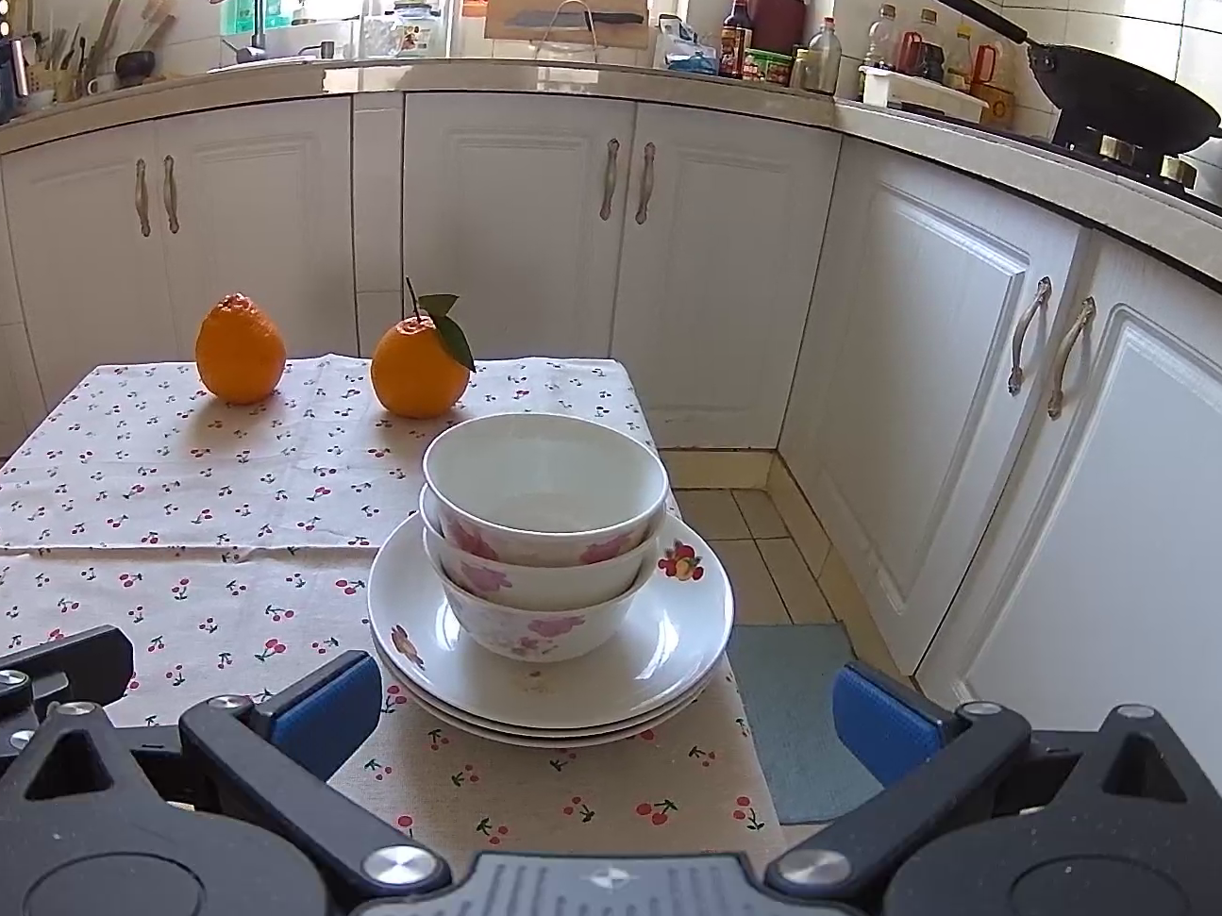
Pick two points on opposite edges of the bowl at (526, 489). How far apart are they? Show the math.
Physical size ≈ 10.5 cm
Opposite edges: (431, 489), (667, 489)
Apparent size = 667 - 431 = 236 px
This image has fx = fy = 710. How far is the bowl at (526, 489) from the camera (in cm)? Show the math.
Distance from the camera = focal length * physical size / apparent size = 710 * 10.5 / 236 = 31.6 cm
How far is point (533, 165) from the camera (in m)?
1.066
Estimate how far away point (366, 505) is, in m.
0.457
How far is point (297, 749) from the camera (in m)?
0.095
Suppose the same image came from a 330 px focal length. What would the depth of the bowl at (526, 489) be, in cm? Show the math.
Distance from the camera = focal length * physical size / apparent size = 330 * 10.5 / 236 = 14.7 cm
